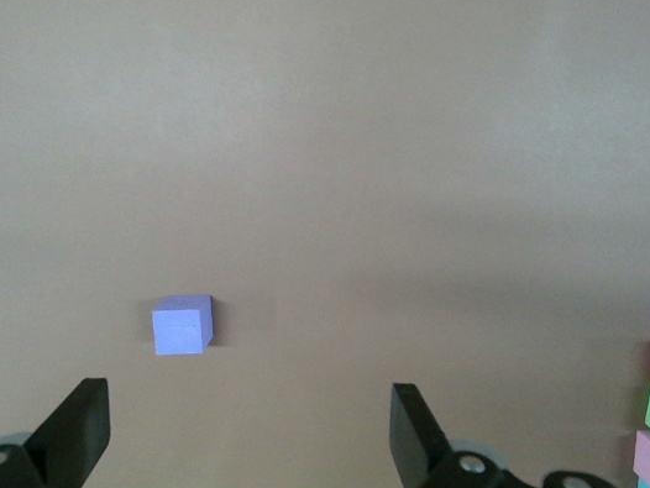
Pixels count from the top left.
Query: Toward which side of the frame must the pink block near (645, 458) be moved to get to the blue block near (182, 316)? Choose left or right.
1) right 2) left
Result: 2)
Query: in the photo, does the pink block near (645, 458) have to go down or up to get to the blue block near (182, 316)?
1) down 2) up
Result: 2)
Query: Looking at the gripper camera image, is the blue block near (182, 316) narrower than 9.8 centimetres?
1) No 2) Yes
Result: 2)
